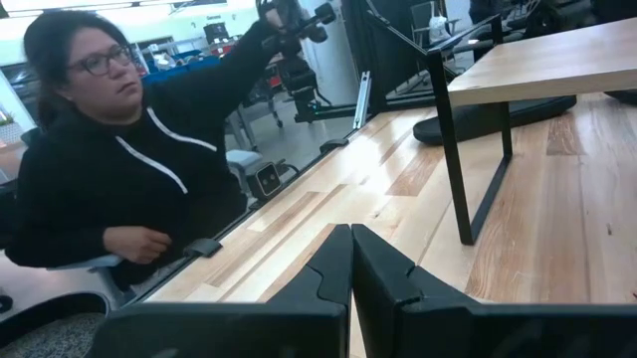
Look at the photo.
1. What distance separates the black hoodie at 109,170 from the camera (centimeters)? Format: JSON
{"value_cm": 48.6}
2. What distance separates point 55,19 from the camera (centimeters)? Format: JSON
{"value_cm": 46.6}
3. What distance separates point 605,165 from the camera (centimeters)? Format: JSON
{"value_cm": 35.9}
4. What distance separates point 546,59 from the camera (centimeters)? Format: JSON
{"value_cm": 24.8}
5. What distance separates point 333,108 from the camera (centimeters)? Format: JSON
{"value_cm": 95.7}
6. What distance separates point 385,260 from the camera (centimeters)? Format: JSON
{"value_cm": 7.7}
